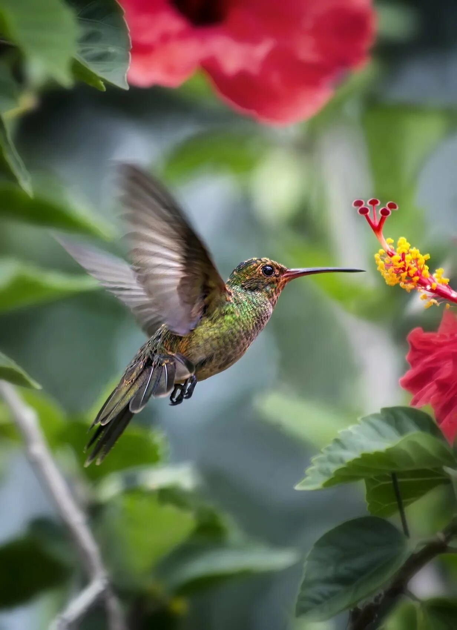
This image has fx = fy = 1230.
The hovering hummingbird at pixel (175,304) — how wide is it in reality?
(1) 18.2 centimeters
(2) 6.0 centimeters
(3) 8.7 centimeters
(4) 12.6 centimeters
3
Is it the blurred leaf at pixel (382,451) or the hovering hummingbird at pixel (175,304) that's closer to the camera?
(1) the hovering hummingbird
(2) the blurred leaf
2
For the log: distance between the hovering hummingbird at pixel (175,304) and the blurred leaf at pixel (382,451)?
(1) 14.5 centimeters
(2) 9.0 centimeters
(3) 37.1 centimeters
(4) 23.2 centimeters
2
